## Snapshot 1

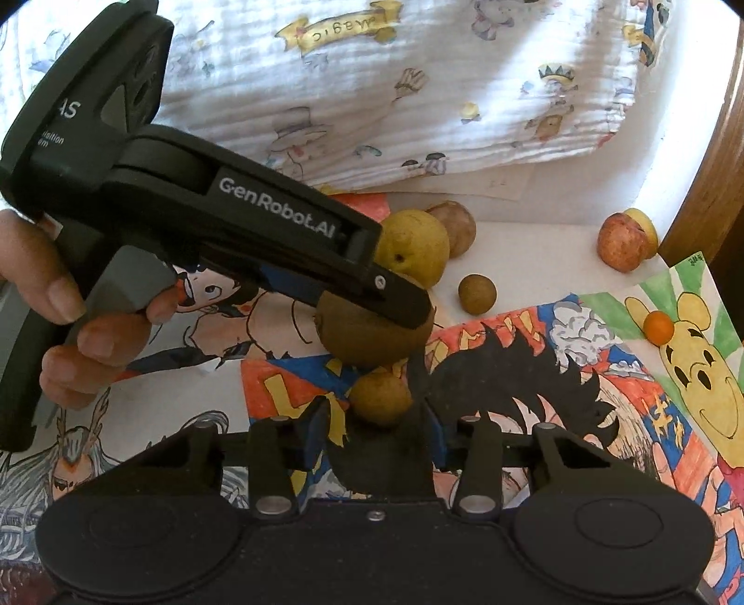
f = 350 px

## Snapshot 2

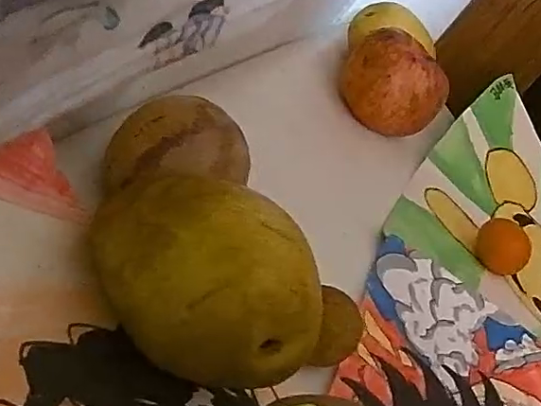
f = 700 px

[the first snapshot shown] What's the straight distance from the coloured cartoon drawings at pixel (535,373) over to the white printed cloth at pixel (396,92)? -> ~20.5cm
